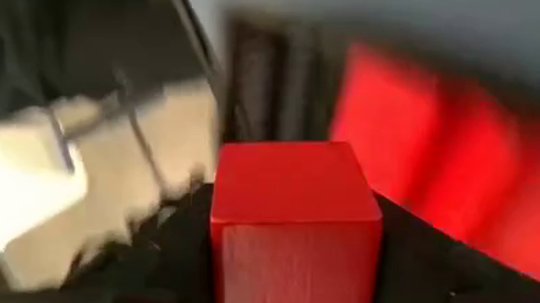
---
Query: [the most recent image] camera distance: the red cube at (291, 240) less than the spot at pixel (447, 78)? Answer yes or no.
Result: yes
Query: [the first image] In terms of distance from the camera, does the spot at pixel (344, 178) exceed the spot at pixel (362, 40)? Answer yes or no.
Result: no
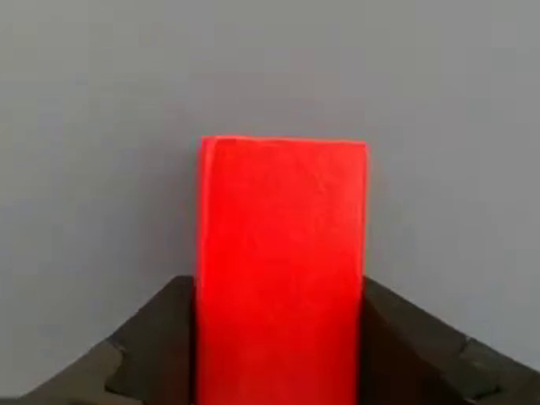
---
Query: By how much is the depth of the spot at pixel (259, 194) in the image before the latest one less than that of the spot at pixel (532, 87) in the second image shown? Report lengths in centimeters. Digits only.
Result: 4.1
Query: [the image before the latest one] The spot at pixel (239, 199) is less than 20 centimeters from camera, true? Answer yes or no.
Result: yes
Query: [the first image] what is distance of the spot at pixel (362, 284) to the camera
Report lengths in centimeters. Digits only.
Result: 8.2
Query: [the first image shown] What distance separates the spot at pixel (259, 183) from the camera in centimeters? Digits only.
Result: 8.9
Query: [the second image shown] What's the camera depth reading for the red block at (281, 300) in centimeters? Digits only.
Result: 8.4
